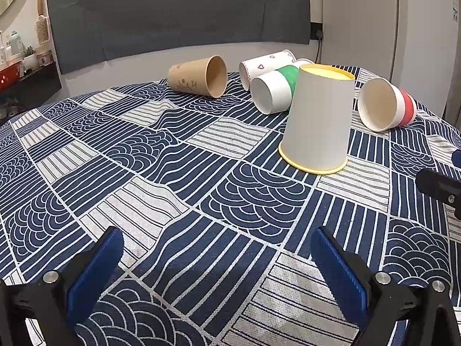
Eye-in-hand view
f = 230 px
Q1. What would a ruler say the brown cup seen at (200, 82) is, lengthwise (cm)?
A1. Maybe 10.3 centimeters.

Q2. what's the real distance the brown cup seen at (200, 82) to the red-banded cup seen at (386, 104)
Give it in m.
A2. Close to 0.278 meters.

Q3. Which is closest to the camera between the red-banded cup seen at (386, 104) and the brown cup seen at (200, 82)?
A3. Going with the red-banded cup.

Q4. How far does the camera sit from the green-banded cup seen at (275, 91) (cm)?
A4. Depth: 28.0 centimeters.

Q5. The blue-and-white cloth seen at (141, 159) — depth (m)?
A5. 0.240 meters or so.

